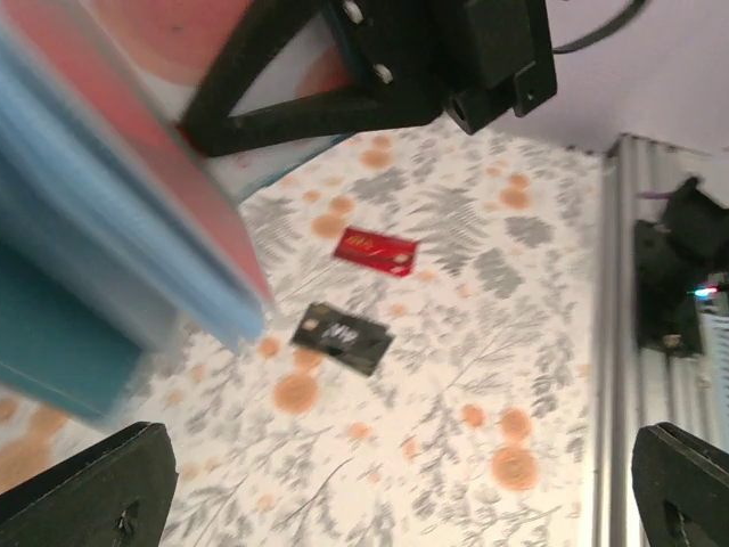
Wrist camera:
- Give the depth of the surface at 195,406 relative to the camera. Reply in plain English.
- 0.440 metres.
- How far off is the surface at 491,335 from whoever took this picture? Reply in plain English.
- I'd say 0.505 metres.
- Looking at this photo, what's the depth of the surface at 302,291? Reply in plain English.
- About 0.529 metres.
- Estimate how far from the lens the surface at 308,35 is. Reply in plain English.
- It's roughly 0.145 metres from the lens.
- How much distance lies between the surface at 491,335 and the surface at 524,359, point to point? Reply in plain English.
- Straight line: 0.041 metres.
